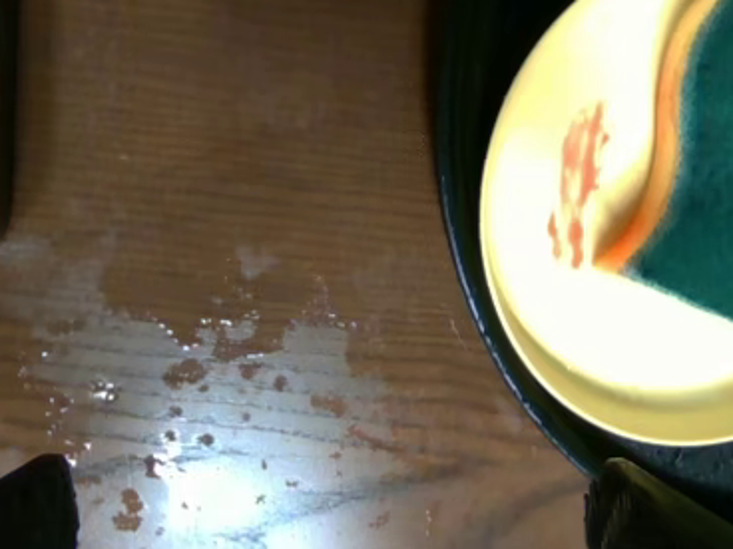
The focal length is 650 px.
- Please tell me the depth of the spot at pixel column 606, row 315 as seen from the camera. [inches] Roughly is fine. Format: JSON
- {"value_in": 10}
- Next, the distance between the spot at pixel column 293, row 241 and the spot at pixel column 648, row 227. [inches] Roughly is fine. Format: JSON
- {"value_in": 5}
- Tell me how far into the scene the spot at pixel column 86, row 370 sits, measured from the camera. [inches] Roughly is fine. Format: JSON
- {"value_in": 9}
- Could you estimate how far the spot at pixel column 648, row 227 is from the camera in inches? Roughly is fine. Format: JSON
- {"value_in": 9}
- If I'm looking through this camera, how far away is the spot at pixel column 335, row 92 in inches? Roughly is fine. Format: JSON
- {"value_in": 9}
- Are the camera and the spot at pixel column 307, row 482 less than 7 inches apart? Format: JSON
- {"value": false}
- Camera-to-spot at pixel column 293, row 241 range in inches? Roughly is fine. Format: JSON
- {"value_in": 9}
